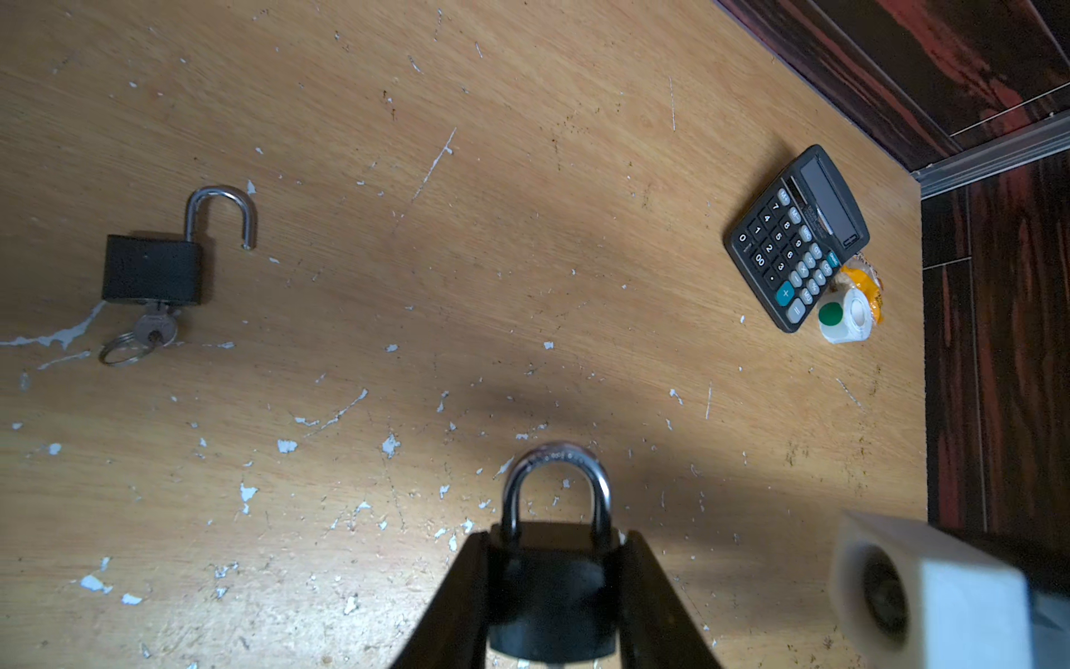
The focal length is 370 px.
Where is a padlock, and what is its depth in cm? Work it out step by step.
Position in the image: (551, 561)
Edge pixels: (488, 552), (614, 553)
Span in pixels = √((614 - 488)² + (553 - 552)²) = 126 px
Real span ≈ 2.7 cm
Distance from the camera = focal length × real span / span in pixels = 370 × 2.7 / 126 = 7.9 cm
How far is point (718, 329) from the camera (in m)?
0.345
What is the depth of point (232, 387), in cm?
19.0
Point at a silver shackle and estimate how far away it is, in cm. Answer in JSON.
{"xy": [559, 451], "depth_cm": 8.4}
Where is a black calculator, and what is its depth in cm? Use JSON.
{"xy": [800, 231], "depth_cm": 37.6}
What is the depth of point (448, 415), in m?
0.234
